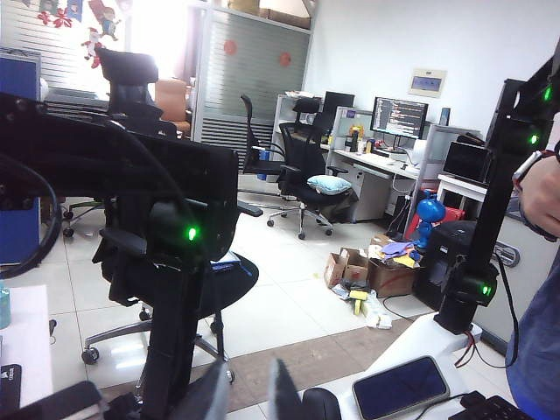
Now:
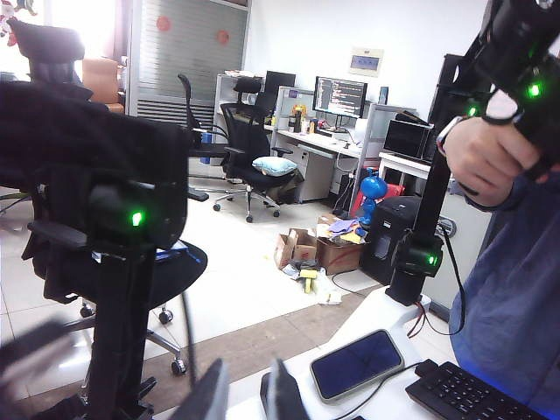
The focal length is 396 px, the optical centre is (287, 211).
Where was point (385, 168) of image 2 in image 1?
[444, 191]
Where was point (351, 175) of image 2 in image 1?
[407, 196]
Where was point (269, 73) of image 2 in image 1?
[328, 93]
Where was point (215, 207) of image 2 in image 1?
[269, 223]
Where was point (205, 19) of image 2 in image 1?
[269, 43]
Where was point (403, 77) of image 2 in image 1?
[467, 98]
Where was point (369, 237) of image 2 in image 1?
[424, 261]
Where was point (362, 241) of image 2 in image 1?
[417, 265]
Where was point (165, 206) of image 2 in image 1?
[221, 221]
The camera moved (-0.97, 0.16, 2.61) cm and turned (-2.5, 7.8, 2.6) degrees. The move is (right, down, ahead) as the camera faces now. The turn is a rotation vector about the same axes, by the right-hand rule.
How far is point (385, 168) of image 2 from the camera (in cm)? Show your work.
Same point in image 1: (444, 191)
Lens distortion: small
With the camera's turn undone = (444, 191) rotated by (2.5, -7.8, -2.6) degrees = (384, 169)
Shift in x = 384 − 385 = -1 px, too small to triangulate
Depth by eye ≈ 318.9 cm
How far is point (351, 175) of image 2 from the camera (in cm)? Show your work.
Same point in image 1: (407, 196)
Lens distortion: small
With the camera's turn undone = (407, 196) rotated by (2.5, -7.8, -2.6) degrees = (349, 175)
Shift in x = 349 − 351 = -2 px, too small to triangulate
Depth by eye ≈ 367.6 cm
